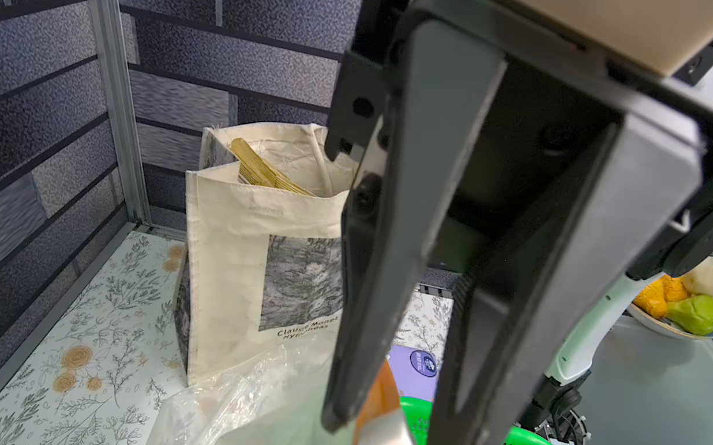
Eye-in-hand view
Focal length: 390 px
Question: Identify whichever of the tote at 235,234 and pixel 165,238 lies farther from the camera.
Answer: Pixel 165,238.

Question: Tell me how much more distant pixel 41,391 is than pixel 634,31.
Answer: 36.7cm.

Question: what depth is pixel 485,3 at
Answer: 10.2cm.

